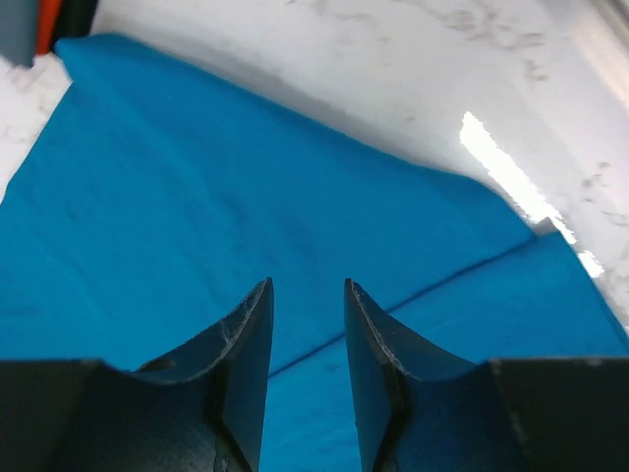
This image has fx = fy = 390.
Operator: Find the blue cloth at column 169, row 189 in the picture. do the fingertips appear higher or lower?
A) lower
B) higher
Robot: A
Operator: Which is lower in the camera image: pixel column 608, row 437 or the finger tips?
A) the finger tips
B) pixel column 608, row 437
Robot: B
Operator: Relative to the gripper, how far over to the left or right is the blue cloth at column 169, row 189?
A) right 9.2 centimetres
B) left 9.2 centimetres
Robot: B
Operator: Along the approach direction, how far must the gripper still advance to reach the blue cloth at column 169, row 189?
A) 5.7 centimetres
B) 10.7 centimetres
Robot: B
